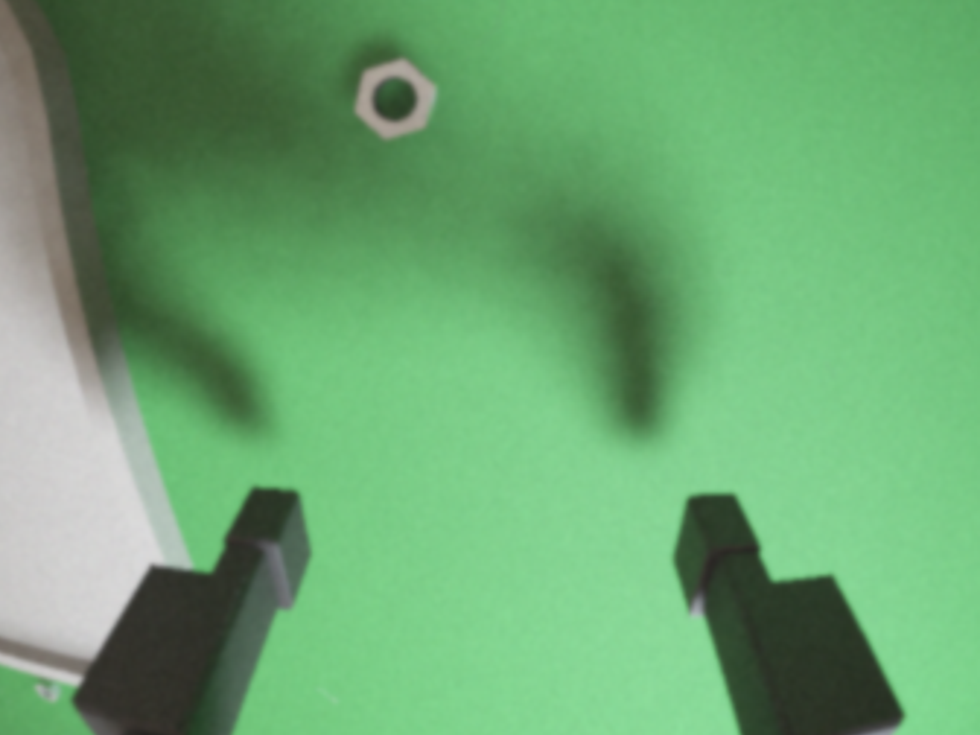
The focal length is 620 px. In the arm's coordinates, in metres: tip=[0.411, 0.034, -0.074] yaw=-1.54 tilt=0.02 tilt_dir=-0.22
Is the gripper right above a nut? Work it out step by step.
Nut: at (368, 97)
Spot straight below the gripper: (493, 465)
Offset right in the image ≈ -0.022 m
Offset up in the image ≈ 0.079 m
Image right, in the arm's axes = (cos(yaw), sin(yaw)) = (cos(-1.54), sin(-1.54)) = (0.031, -1.000)
Image up, in the arm's axes = (-sin(yaw), cos(yaw)) = (1.000, 0.031)
Move = offset right · image right + offset up · image up = -0.022 · (0.031, -1.000) + 0.079 · (1.000, 0.031) = (0.078, 0.024) m
Target = tip + move = (0.411, 0.034) + (0.078, 0.024) = (0.489, 0.058) m
Distance to move = √(0.078² + 0.024²) = 0.082 m
Lined up (within 0.02 m)? 0.082 ≥ 0.02, so no
